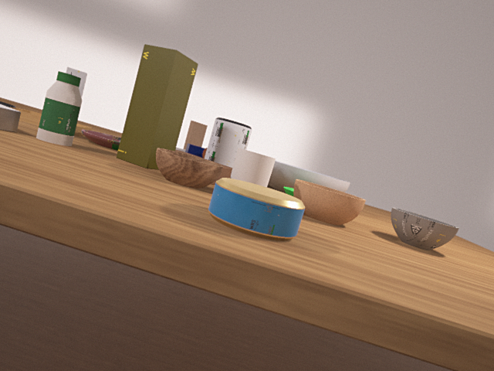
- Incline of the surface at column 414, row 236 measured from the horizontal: 52°
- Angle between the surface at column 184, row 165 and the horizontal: 80°
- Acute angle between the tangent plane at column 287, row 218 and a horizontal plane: 90°
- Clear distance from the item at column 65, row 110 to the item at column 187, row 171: 14.0 cm
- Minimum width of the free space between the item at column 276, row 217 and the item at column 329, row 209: 12.1 cm
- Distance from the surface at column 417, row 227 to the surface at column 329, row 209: 12.6 cm
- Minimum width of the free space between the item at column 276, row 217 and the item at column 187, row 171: 8.7 cm
